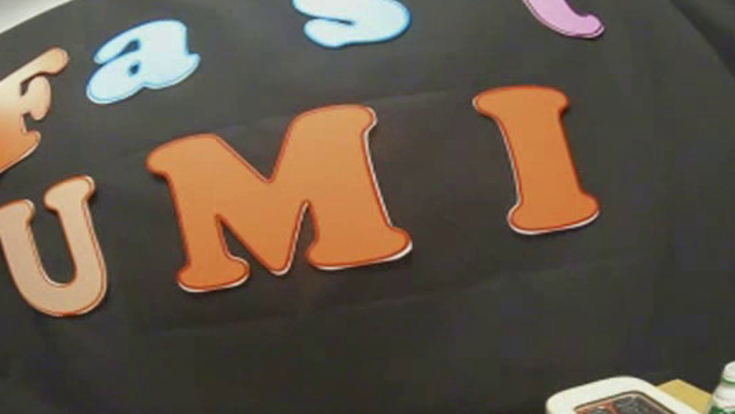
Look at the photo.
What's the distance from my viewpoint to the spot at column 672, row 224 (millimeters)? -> 838 mm
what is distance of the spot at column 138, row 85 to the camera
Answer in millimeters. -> 877 mm
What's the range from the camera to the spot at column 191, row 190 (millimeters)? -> 842 mm
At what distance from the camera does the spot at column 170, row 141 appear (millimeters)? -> 858 mm
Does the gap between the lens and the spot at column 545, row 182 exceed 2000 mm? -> no
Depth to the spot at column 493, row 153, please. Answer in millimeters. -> 850 mm
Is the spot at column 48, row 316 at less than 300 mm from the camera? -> no
